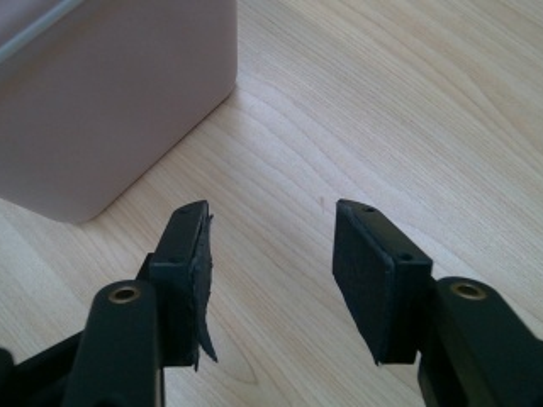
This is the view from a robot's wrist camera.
camera depth of the spot at pixel 119,131 (centimeters): 16.9
farther one between the spot at pixel 43,329 and the spot at pixel 425,128: spot at pixel 425,128
d(the spot at pixel 369,194, the spot at pixel 119,131) (centimeters): 14.7
the spot at pixel 323,256 depth (from camera) (centimeters): 21.7
